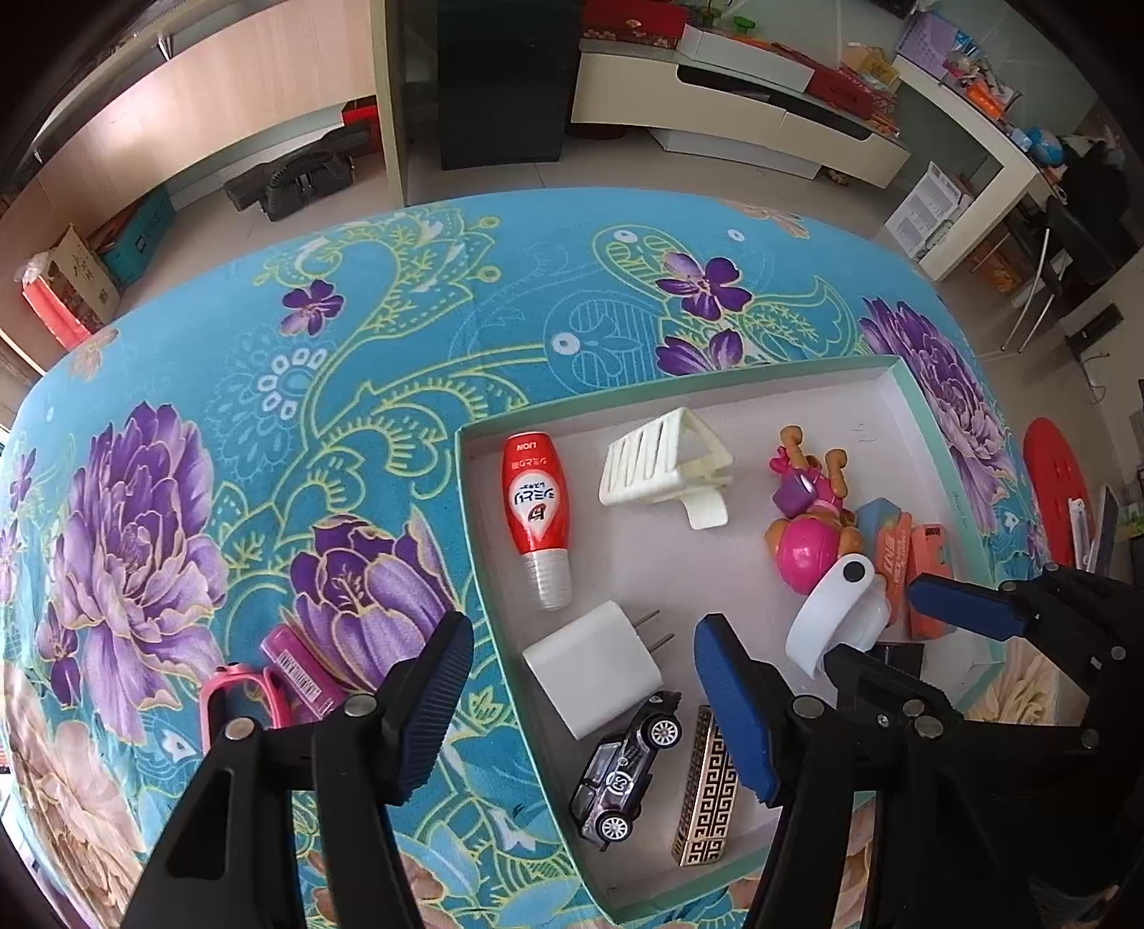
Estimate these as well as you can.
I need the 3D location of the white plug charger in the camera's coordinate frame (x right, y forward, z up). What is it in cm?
0.6, 15.6, -6.2

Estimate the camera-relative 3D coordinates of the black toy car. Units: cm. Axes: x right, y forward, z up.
1.7, 14.4, -9.9

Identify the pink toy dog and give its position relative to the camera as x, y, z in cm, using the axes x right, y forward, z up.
10.2, 17.8, -1.1

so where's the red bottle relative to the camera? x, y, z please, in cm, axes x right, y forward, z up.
-2.0, 18.0, 0.5

